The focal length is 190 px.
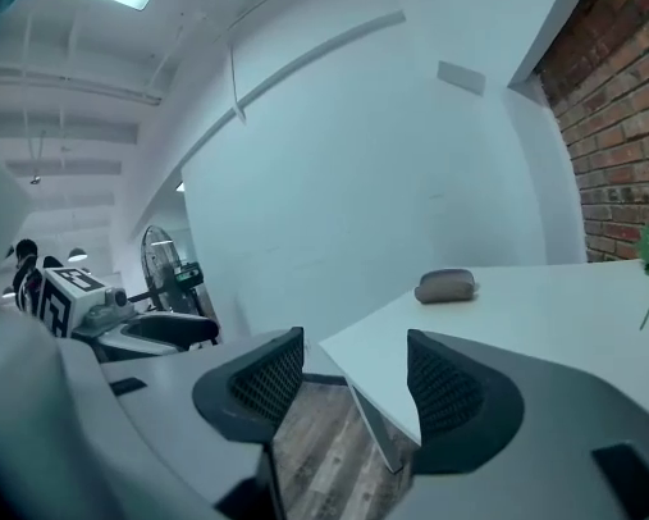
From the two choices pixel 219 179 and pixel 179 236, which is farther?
pixel 179 236

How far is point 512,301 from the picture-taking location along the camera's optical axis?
33.4 cm

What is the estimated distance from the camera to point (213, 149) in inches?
55.90

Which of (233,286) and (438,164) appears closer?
(438,164)

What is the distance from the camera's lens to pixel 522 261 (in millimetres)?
617

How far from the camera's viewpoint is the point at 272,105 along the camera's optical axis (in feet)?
3.443

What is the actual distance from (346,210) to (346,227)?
0.088 m

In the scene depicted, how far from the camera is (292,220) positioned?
1158mm

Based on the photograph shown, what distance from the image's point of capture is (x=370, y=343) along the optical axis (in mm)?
452

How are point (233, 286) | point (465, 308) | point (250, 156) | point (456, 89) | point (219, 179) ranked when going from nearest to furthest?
point (465, 308) < point (456, 89) < point (250, 156) < point (219, 179) < point (233, 286)

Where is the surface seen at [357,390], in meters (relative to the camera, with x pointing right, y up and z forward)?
(0.058, -0.254, 0.343)

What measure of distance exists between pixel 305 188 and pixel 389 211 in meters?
0.505

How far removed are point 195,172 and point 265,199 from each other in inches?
41.93

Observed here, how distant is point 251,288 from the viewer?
149.6 cm

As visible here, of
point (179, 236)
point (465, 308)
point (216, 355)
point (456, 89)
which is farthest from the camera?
point (179, 236)

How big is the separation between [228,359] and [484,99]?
44.70 inches

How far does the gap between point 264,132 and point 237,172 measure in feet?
1.212

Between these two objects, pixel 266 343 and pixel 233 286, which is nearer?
pixel 266 343

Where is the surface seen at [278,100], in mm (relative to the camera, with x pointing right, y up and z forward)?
(-339, 1037, 1020)

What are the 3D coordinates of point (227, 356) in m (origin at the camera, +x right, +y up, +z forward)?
(-0.042, -0.042, 0.078)

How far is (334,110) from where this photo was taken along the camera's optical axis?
2.851 ft

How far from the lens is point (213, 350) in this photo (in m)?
0.081

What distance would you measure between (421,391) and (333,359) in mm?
389
